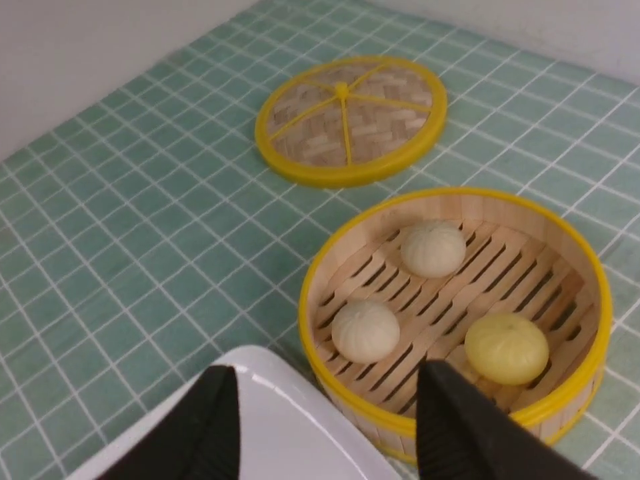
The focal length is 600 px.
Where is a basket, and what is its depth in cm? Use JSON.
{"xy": [531, 272], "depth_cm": 49.4}
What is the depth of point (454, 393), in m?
0.099
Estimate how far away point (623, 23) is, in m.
0.625
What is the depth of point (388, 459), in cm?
44.7
